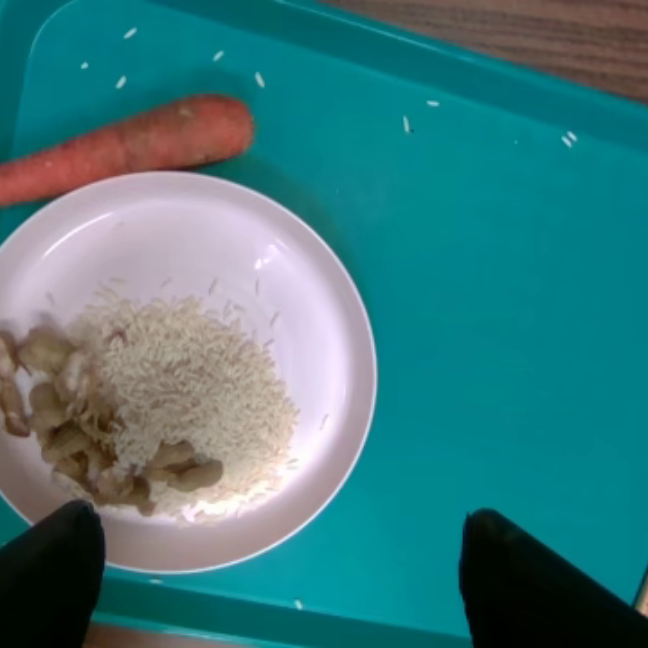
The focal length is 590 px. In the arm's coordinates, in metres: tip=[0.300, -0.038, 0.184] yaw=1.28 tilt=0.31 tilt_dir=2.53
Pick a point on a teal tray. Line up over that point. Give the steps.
Teal tray: at (557, 261)
Where the gripper would land: (243, 334)
Gap right in the image ≈ 0.155 m
Gap up in the image ≈ 0.035 m
Image right, in the arm's axes = (cos(yaw), sin(yaw)) = (cos(1.28), sin(1.28)) = (0.287, 0.958)
Image up, in the arm's axes = (-sin(yaw), cos(yaw)) = (-0.958, 0.287)
Move = gap right · image right + gap up · image up = 0.155 · (0.287, 0.958) + 0.035 · (-0.958, 0.287) = (0.011, 0.159) m
Goal = tip + move = (0.300, -0.038) + (0.011, 0.159) = (0.311, 0.121) m
Length of the move = √(0.011² + 0.159²) = 0.159 m
Lined up already (within 0.02 m)? 0.159 ≥ 0.02, so no
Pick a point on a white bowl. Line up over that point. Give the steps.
White bowl: at (148, 227)
Where the gripper would land: (243, 334)
Gap right in the image ≈ -0.042 m
Gap up in the image ≈ 0.049 m
Image right, in the arm's axes = (cos(yaw), sin(yaw)) = (cos(1.28), sin(1.28)) = (0.287, 0.958)
Image up, in the arm's axes = (-sin(yaw), cos(yaw)) = (-0.958, 0.287)
Move = gap right · image right + gap up · image up = -0.042 · (0.287, 0.958) + 0.049 · (-0.958, 0.287) = (-0.059, -0.026) m
Goal = tip + move = (0.300, -0.038) + (-0.059, -0.026) = (0.241, -0.064) m
Length of the move = √((-0.059)² + (-0.026)²) = 0.064 m
Lined up already (within 0.02 m)? 0.064 ≥ 0.02, so no
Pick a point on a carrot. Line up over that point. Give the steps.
Carrot: at (197, 132)
Where the gripper would land: (243, 334)
Gap right in the image ≈ -0.019 m
Gap up in the image ≈ 0.087 m
Image right, in the arm's axes = (cos(yaw), sin(yaw)) = (cos(1.28), sin(1.28)) = (0.287, 0.958)
Image up, in the arm's axes = (-sin(yaw), cos(yaw)) = (-0.958, 0.287)
Move = gap right · image right + gap up · image up = -0.019 · (0.287, 0.958) + 0.087 · (-0.958, 0.287) = (-0.089, 0.007) m
Goal = tip + move = (0.300, -0.038) + (-0.089, 0.007) = (0.211, -0.031) m
Length of the move = √((-0.089)² + 0.007²) = 0.089 m
Lined up already (within 0.02 m)? 0.089 ≥ 0.02, so no
